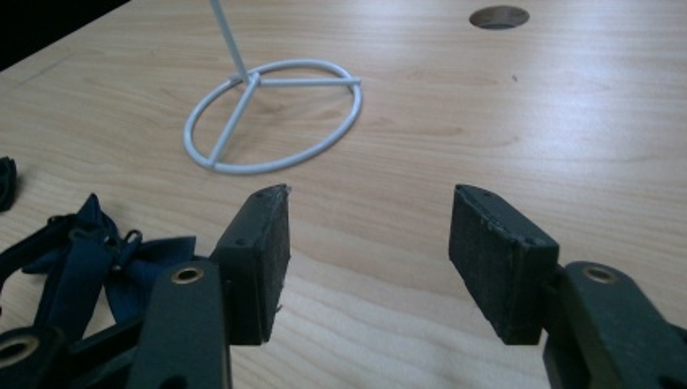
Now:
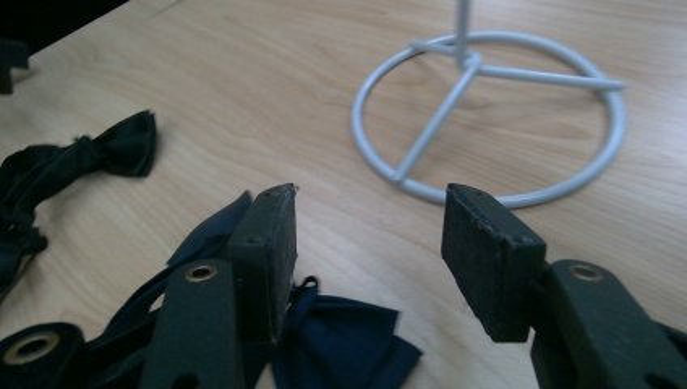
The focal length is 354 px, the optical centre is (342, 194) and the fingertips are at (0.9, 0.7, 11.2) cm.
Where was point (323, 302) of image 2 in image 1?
[143, 245]
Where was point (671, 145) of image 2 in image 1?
[389, 111]
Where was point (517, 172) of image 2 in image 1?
[294, 145]
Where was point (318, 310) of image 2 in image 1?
[140, 251]
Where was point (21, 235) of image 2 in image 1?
out of view
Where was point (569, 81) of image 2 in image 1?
[326, 82]
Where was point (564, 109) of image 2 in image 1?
[329, 101]
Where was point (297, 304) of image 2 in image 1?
[124, 250]
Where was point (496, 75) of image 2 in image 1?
[275, 85]
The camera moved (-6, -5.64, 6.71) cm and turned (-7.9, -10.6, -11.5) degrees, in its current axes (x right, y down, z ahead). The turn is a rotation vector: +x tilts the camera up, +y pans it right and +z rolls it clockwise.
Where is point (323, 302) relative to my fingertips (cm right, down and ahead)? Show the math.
In image 1: (143, 245)
Lens distortion: small
Without the rotation = (143, 245) rotated by (7.9, 10.6, 11.5) degrees = (221, 163)
Shift in y = 163 − 302 = -139 px
Pixels from centre = 163 − 194 = -31 px
Depth = (focal length × move down − pixels from centre × move ahead) ÷ shift = (354 × (-5.64) − (-31) × 6.71) ÷ (-139) = (-1996.56 − (-208.01)) ÷ (-139) = -1788.55 ÷ (-139) = 12.9 cm
Right of the camera = (x − centre x) × depth ÷ focal length = (323 − 342) × 12.9 ÷ 354 = -0.7 cm
Down from the camera = (y − centre y) × depth ÷ focal length = (302 − 194) × 12.9 ÷ 354 = 3.9 cm
From the fingertips = (right, down, depth) − fingertips = (-0.7, 3.9, 12.9) − (0.9, 0.7, 11.2) = (-1.6, 3.2, 1.7) cm
Is that point where the fingertips would close? no
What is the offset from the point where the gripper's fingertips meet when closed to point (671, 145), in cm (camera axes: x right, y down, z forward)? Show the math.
In image 1: (389, 111)
Lens distortion: small
Without the rotation = (389, 111) rotated by (7.9, 10.6, 11.5) degrees = (484, 71)
Shift in x = 484 − 671 = -187 px
Pixels from centre = 484 − 342 = 142 px
Depth = (focal length × move right − pixels from centre × move ahead) ÷ shift = (354 × (-6) − 142 × 6.71) ÷ (-187) = (-2124 − 952.82) ÷ (-187) = -3076.82 ÷ (-187) = 16.5 cm
Right of the camera ≈ 15.5 cm
Down from the camera ≈ -2.3 cm
From the fingertips = (right, down, depth) − fingertips = (15.5, -2.3, 16.5) − (0.9, 0.7, 11.2) = (14.6, -3.0, 5.3) cm
Is that point where the fingertips would close? no
